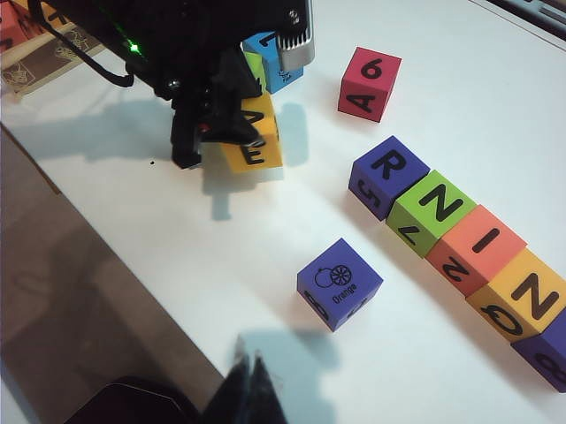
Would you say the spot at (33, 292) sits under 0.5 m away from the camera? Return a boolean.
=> False
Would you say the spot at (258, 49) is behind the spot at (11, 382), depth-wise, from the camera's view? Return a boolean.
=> True
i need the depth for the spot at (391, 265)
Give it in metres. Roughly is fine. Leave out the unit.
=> 0.39
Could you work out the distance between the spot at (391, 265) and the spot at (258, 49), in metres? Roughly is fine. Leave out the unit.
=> 0.27
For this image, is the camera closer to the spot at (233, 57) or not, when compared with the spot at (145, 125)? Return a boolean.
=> True
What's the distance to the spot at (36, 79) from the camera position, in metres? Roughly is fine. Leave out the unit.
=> 0.49
